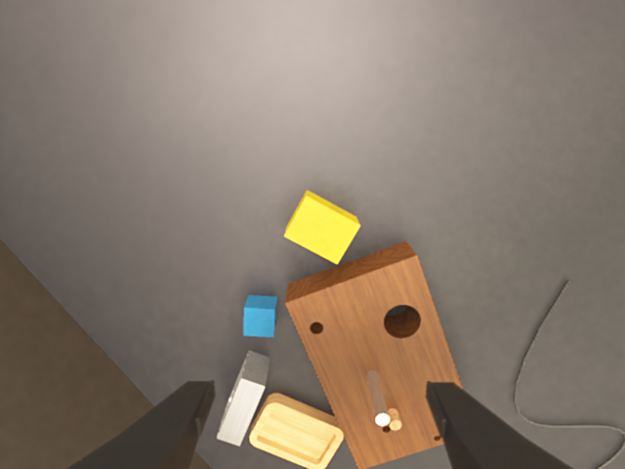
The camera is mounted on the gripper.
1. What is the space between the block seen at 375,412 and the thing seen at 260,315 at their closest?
0.013 metres.
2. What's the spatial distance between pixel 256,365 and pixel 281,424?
0.079 metres.
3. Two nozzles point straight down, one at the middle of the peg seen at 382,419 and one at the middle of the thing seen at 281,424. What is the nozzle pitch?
0.110 metres.
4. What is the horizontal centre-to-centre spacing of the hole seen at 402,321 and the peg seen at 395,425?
0.089 metres.
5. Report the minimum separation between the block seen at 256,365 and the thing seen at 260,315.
0.030 metres.
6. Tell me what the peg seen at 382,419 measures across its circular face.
0.010 metres.
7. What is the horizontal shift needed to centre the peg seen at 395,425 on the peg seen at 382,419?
0.043 metres.
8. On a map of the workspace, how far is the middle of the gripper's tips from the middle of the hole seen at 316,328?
0.079 metres.
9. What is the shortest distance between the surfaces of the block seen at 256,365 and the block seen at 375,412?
0.044 metres.
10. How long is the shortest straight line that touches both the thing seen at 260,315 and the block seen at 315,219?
0.063 metres.
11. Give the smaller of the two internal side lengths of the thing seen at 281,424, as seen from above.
0.042 metres.
